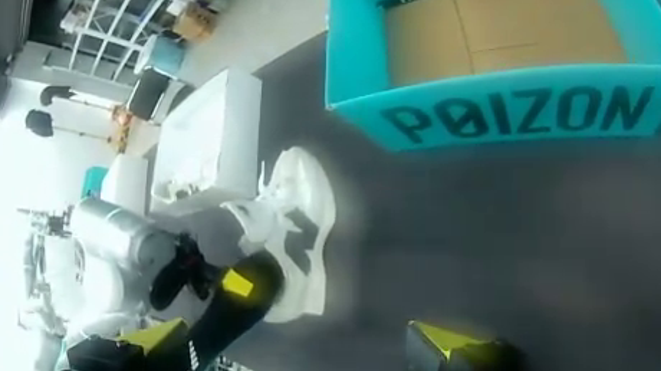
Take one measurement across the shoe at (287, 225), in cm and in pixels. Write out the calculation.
Physical span ≈ 23.7 cm
Edge pixels: (270, 177), (320, 313)
Span in the image = √((320 − 270)² + (313 − 177)²) = 145 px
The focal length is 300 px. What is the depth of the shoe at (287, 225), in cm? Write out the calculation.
Depth = focal length × physical span / span in the image = 300 × 23.7 / 145 = 49.0 cm
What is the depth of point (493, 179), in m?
0.324
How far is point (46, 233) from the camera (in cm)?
130.9
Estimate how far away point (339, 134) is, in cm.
50.1
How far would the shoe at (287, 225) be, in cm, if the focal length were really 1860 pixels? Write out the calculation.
Depth = focal length × physical span / span in the image = 1860 × 23.7 / 145 = 304.0 cm
